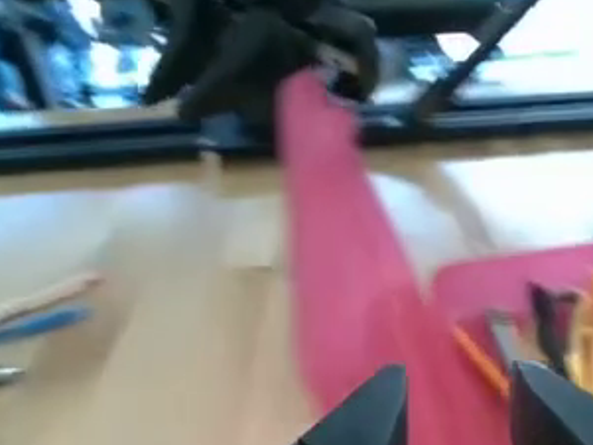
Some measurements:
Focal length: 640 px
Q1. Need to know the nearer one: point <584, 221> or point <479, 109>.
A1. It looks like point <584, 221> is nearer.

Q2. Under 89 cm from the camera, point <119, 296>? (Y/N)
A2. Y

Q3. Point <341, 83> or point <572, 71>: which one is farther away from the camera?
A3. Point <572, 71>, it's more distant.

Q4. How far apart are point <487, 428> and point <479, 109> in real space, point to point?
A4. Best guess: 39.9 cm.

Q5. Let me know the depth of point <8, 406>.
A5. About 38.0 cm from the camera.

